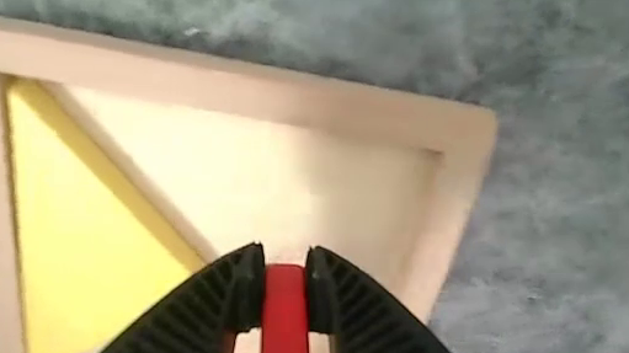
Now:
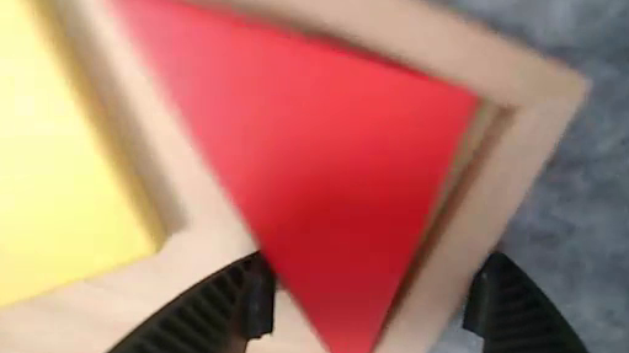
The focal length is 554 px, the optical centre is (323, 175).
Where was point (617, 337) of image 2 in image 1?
[586, 276]
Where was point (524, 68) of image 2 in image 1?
[443, 113]
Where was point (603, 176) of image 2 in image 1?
[538, 165]
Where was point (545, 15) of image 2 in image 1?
[454, 64]
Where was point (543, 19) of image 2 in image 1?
[453, 67]
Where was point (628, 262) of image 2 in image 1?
[578, 221]
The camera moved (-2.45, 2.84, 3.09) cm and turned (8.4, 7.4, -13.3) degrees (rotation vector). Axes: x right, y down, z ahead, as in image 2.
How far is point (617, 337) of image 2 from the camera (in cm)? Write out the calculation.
Same point in image 1: (586, 276)
Lens distortion: small
Without the rotation = (586, 276) rotated by (-8.4, -7.4, 13.3) degrees = (474, 406)
Disparity in x = 474 − 617 = -143 px
Pixels from centre = 474 − 323 = 151 px
Depth = (focal length × move right − pixels from centre × move ahead) ÷ disparity = (554 × (-2.45) − 151 × 3.09) ÷ (-143) = (-1357.3 − 466.59) ÷ (-143) = -1823.89 ÷ (-143) = 12.8 cm
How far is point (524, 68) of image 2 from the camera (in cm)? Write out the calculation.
Same point in image 1: (443, 113)
Lens distortion: small
Without the rotation = (443, 113) rotated by (-8.4, -7.4, 13.3) degrees = (371, 215)
Disparity in x = 371 − 524 = -153 px
Pixels from centre = 371 − 323 = 48 px
Depth = (focal length × move right − pixels from centre × move ahead) ÷ disparity = (554 × (-2.45) − 48 × 3.09) ÷ (-153) = (-1357.3 − 148.32) ÷ (-153) = -1505.62 ÷ (-153) = 9.8 cm
